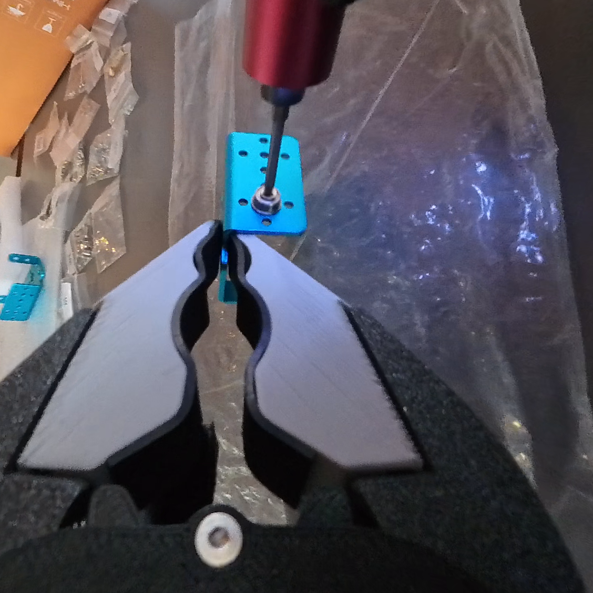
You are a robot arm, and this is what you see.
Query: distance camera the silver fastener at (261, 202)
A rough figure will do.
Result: Roughly 5 inches.
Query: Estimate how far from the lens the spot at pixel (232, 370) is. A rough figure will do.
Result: I'd say 8 inches.
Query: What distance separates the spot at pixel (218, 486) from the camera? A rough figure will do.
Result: It's 8 inches away.
